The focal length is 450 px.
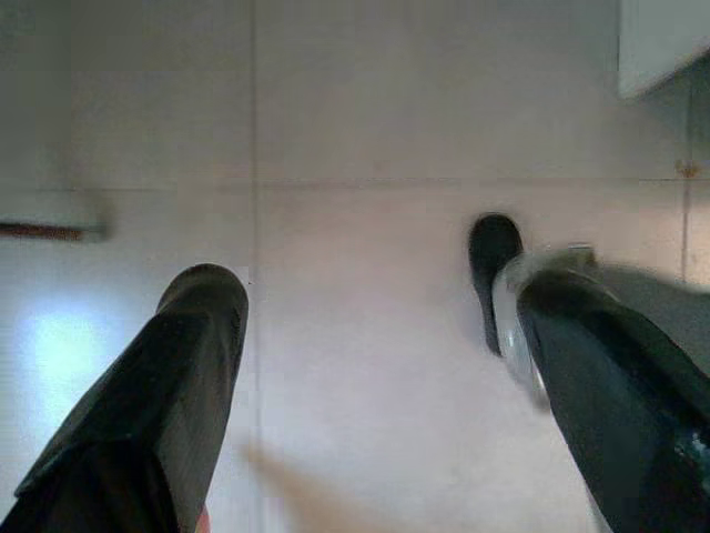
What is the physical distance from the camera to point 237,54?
61.3 cm

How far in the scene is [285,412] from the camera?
63.6 centimetres

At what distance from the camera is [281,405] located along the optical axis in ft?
2.089

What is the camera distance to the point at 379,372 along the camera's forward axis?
2.043ft

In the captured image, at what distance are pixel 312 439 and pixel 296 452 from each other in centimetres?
3.0

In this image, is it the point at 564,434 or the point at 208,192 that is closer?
the point at 564,434

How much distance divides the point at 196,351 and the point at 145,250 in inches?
25.40

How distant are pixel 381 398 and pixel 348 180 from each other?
302mm

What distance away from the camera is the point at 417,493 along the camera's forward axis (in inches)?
24.69

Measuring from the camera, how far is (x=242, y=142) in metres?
0.619

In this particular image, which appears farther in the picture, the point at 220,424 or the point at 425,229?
the point at 425,229

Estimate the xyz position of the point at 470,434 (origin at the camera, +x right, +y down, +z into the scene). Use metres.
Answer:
(0.154, 0.232, 0.622)

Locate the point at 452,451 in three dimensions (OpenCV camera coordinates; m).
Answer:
(0.129, 0.258, 0.628)

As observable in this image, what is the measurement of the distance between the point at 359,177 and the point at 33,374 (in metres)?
0.578

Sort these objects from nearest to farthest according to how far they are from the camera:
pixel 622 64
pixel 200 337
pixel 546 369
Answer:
pixel 200 337 → pixel 546 369 → pixel 622 64

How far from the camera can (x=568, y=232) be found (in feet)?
1.935

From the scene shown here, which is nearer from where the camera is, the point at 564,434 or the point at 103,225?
the point at 564,434

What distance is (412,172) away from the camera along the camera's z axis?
23.45 inches

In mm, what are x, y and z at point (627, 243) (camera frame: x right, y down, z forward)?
(350, -30, 586)

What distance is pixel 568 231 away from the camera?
23.22 inches

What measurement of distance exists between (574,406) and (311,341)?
0.560 metres

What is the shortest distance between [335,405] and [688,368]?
59.9 centimetres

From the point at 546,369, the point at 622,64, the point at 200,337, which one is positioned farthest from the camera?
the point at 622,64
